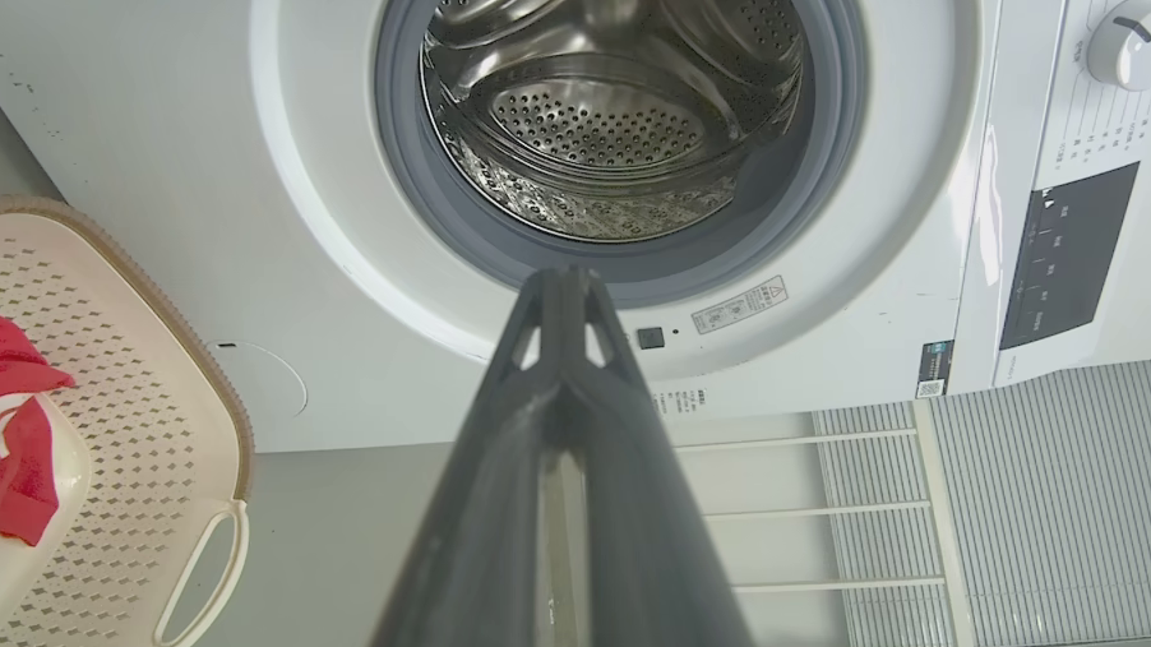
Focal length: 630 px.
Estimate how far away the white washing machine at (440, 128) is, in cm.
47.0
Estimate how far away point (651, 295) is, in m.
0.540
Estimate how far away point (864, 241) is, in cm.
48.6
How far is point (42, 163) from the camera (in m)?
0.501
